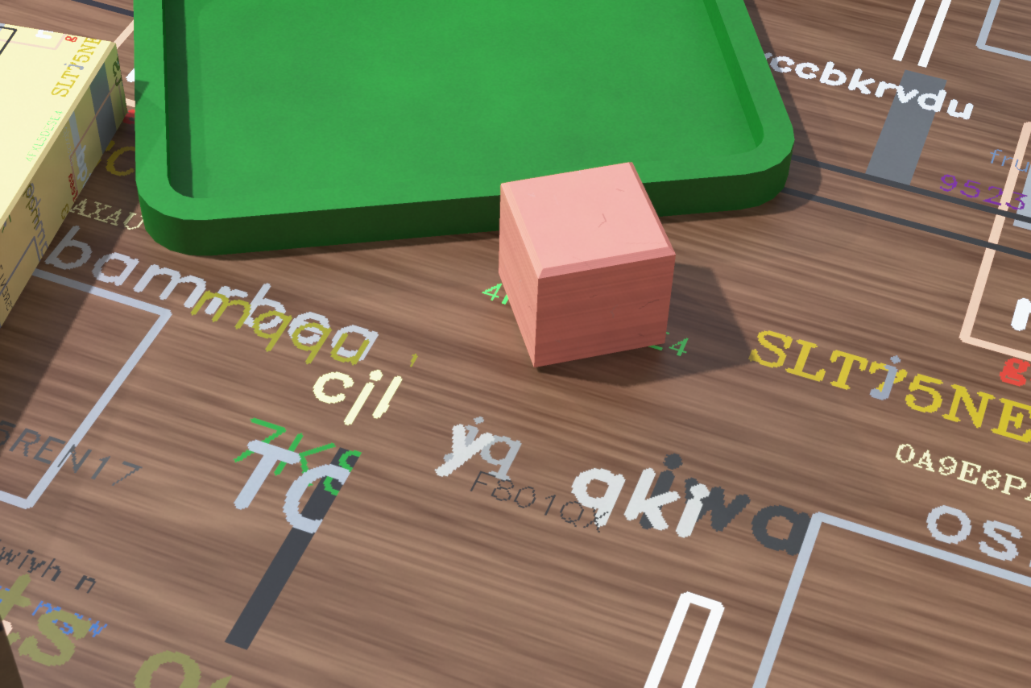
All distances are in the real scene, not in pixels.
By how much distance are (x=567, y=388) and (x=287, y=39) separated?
133mm

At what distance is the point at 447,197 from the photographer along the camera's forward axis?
1.334 ft

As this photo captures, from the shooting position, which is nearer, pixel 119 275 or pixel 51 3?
pixel 119 275

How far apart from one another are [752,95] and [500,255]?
8.0 cm

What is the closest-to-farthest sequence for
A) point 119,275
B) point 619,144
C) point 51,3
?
point 119,275
point 619,144
point 51,3

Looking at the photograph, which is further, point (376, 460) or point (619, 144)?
point (619, 144)

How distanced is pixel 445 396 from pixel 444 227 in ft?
0.16

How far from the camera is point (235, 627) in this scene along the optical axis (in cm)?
34.1

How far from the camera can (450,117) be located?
438mm

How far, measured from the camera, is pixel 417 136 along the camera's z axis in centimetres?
43.3

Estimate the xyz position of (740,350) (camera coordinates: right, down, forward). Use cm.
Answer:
(4.9, 0.1, 39.2)

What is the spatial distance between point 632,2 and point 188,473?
0.602 feet

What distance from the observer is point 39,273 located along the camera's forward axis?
40.3 centimetres

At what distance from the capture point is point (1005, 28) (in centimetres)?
47.2

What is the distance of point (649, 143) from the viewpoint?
433 mm

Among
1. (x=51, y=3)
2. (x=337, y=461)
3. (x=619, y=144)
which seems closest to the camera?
(x=337, y=461)

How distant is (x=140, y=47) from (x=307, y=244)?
73 mm

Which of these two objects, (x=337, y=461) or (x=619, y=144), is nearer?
(x=337, y=461)

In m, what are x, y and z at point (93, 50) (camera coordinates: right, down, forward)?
(-0.098, -0.068, 0.421)

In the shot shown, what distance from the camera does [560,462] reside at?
0.37 metres

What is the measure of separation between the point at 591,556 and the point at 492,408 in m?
0.04

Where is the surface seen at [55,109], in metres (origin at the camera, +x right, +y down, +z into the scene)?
(-0.103, -0.053, 0.406)

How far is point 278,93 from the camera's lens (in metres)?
0.44
